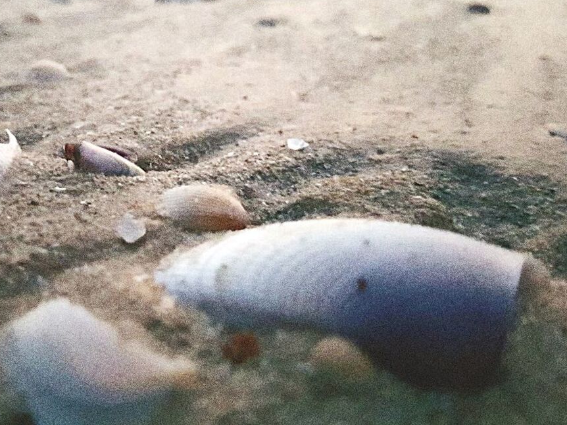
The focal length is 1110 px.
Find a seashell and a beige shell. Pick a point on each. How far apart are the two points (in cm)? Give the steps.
Seashell: pixel (363, 290), depth ≈ 15.0 cm
Beige shell: pixel (84, 372), depth ≈ 14.3 cm
Gap across the image ≈ 3.8 cm
Depth gap = 15.0 - 14.3 = 0.7 cm
Straight-line distance = √(gap across the image² + depth gap²) = √(3.8² + 0.7²) = 3.9 cm
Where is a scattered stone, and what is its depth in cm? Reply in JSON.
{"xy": [341, 358], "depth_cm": 14.5}
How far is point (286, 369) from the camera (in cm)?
14.6
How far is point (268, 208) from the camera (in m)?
0.186
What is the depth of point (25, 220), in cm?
17.8
